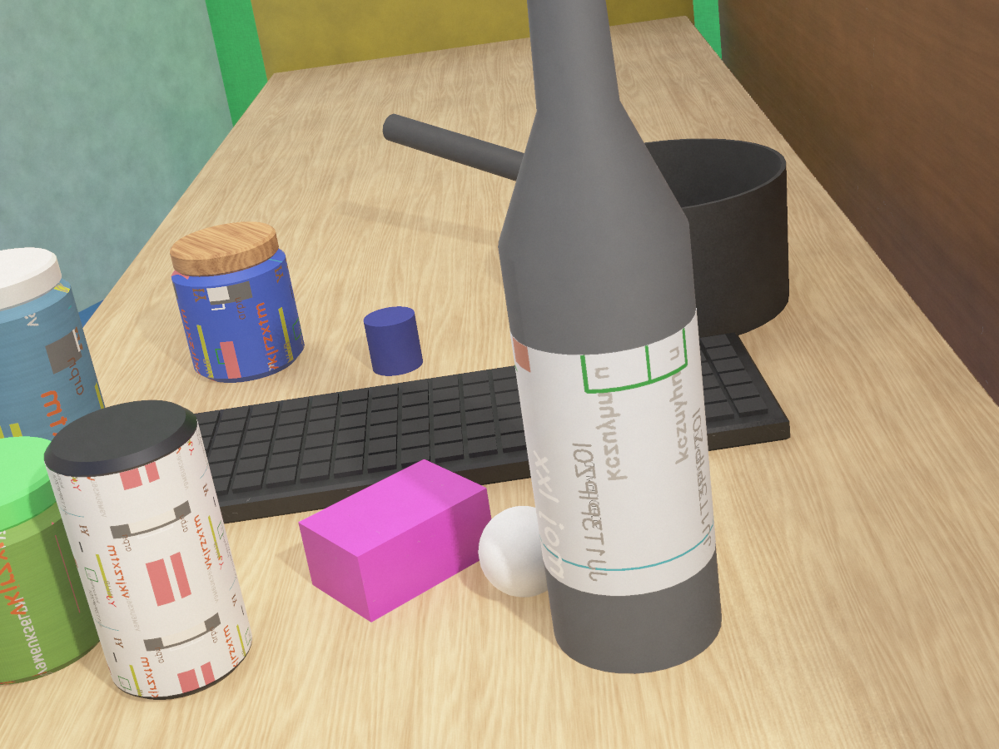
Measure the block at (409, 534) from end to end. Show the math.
Real size ≈ 9.7 cm
Edges: (312, 583), (487, 495)
Apparent size = √((487 − 312)² + (583 − 495)²) = 196 px
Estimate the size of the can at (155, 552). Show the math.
Real size ≈ 13.4 cm
Edges: (109, 406), (199, 692)
Apparent size = √((199 − 109)² + (692 − 406)²) = 300 px
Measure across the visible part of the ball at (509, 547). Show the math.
Real size ≈ 4.0 cm
Edges: (504, 510), (516, 596)
Apparent size = √((516 − 504)² + (596 − 510)²) = 87 px
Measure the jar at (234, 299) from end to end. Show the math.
Real size ≈ 11.3 cm
Edges: (219, 225), (252, 379)
Apparent size = √((252 − 219)² + (379 − 225)²) = 157 px
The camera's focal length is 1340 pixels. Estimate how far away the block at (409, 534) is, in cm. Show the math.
Distance from the camera = focal length × real size ÷ apparent size = 1340 × 9.7 ÷ 196 = 66.3 cm
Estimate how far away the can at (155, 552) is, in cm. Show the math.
Distance from the camera = focal length × real size ÷ apparent size = 1340 × 13.4 ÷ 300 = 59.9 cm
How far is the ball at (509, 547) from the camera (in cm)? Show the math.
Distance from the camera = focal length × real size ÷ apparent size = 1340 × 4.0 ÷ 87 = 61.6 cm
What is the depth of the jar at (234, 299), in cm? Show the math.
Distance from the camera = focal length × real size ÷ apparent size = 1340 × 11.3 ÷ 157 = 96.4 cm
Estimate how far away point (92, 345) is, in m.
1.033
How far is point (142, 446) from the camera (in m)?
0.558
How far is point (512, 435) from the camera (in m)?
0.755
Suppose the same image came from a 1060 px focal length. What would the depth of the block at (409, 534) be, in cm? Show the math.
Distance from the camera = focal length × real size ÷ apparent size = 1060 × 9.7 ÷ 196 = 52.5 cm
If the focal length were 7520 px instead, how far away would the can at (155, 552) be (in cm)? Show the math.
Distance from the camera = focal length × real size ÷ apparent size = 7520 × 13.4 ÷ 300 = 335.9 cm
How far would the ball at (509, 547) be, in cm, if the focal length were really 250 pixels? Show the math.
Distance from the camera = focal length × real size ÷ apparent size = 250 × 4.0 ÷ 87 = 11.5 cm
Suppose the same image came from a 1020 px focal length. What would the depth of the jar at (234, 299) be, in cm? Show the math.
Distance from the camera = focal length × real size ÷ apparent size = 1020 × 11.3 ÷ 157 = 73.4 cm
